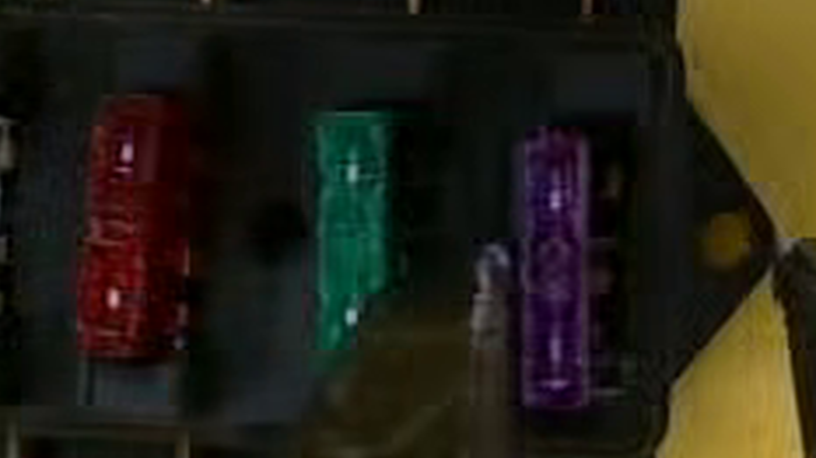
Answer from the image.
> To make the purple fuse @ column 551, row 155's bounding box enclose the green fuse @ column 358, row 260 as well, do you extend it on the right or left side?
left
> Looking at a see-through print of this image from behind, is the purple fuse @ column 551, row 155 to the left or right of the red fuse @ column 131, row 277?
left
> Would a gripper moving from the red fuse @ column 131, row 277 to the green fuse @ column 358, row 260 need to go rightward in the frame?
yes
